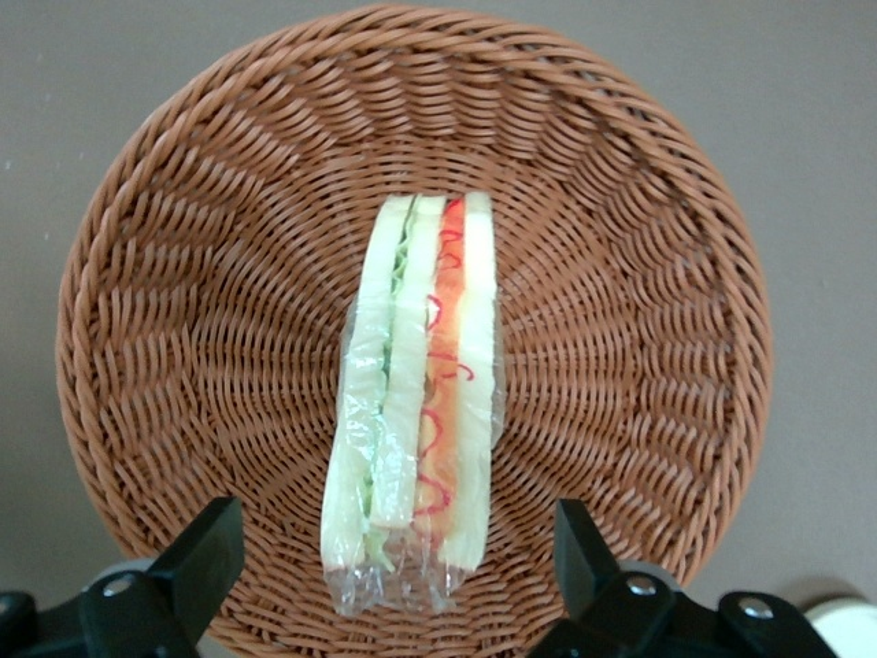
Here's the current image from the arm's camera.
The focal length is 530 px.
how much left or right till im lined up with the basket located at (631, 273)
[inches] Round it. 4 inches right
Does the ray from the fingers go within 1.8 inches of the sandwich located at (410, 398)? Yes
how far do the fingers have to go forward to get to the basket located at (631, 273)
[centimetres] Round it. 10 centimetres
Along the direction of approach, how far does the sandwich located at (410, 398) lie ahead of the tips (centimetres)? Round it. 1 centimetre
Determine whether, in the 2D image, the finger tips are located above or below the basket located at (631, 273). Below
